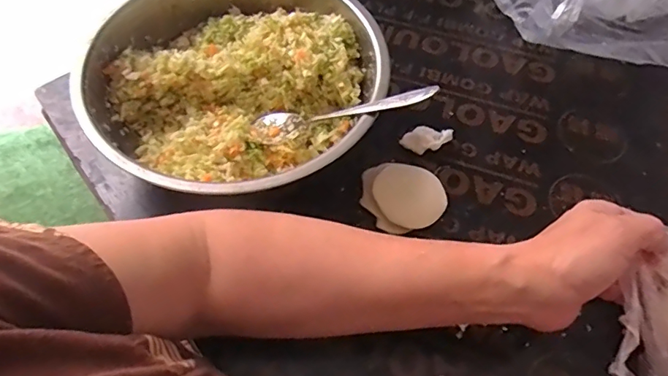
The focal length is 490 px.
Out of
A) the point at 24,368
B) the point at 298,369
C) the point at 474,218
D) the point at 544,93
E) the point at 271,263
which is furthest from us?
the point at 544,93

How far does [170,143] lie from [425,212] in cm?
22.4

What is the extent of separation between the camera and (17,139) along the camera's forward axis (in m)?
1.31

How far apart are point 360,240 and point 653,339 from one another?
8.16 inches

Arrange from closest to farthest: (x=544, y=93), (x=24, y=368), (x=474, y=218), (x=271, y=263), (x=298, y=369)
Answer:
(x=24, y=368), (x=271, y=263), (x=298, y=369), (x=474, y=218), (x=544, y=93)

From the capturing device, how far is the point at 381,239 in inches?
12.94

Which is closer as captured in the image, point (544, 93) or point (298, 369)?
point (298, 369)

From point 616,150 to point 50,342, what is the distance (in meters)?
0.48

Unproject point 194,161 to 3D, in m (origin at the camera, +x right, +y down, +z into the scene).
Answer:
(-0.114, -0.021, 0.392)

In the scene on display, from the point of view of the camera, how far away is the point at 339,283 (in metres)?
0.31

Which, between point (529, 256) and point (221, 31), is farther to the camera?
point (221, 31)

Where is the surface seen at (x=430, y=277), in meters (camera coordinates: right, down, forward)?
(0.059, 0.055, 0.310)

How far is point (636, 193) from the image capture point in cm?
44.8

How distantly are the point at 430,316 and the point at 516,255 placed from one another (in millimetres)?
67

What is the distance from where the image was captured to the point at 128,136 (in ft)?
1.38

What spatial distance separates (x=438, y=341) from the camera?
374mm

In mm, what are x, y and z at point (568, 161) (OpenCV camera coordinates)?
(213, -25, 461)

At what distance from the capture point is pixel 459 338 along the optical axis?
37.6 cm

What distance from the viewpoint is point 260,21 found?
1.488 ft

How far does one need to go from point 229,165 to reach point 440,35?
28.7 cm

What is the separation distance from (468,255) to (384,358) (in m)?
0.11

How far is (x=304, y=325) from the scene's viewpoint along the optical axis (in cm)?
32.4

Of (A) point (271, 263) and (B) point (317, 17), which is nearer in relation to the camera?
(A) point (271, 263)
